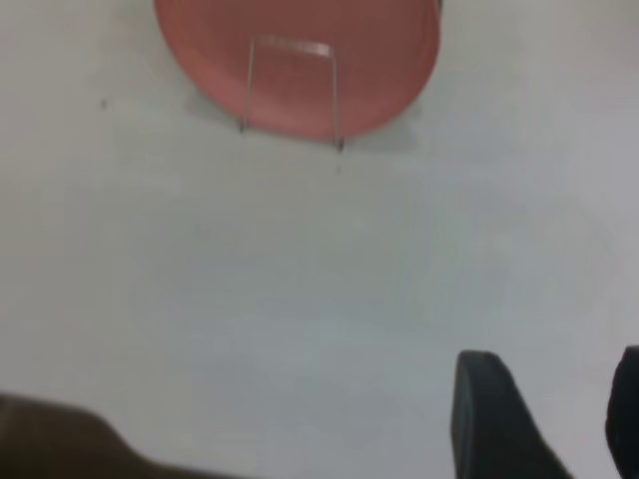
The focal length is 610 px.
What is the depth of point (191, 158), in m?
0.494
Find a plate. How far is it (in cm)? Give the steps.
Location: (384, 60)
Endpoints: (187, 75), (430, 75)
Size in pixels = 430 - 187 = 243 px
Actual size ≈ 19.1 cm
Distance from the camera = focal length · actual size / size in pixels = 610 · 19.1 / 243 = 47.9 cm
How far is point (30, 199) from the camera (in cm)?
46.7
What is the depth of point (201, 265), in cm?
45.4
